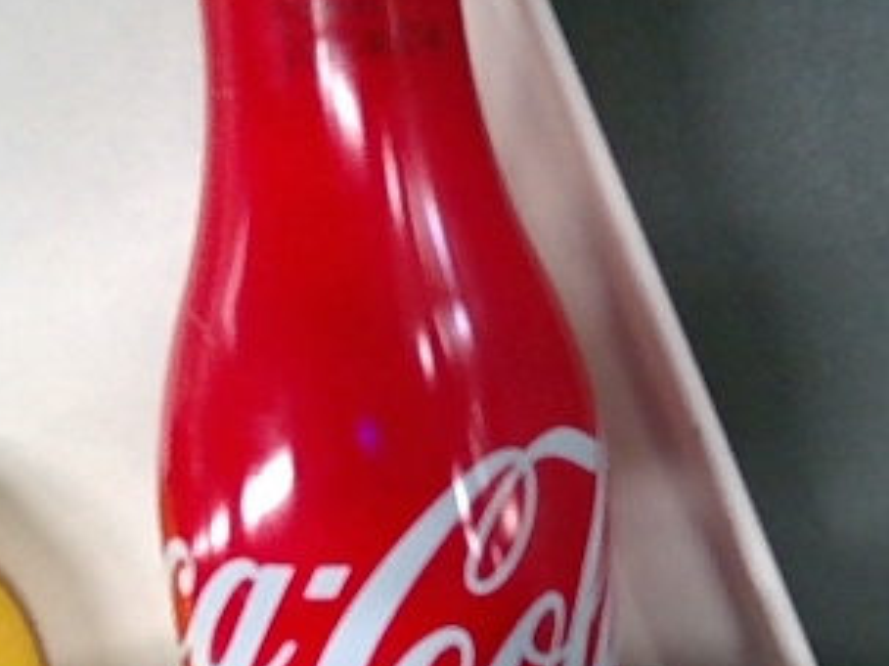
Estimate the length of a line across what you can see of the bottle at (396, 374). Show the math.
Real size ≈ 4.0 cm
Opposite edges: (164, 387), (583, 365)
Apparent size = √((583 − 164)² + (387 − 365)²) = 420 px
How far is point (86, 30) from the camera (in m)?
0.17
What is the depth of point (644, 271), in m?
0.15
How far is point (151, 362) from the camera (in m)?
0.18
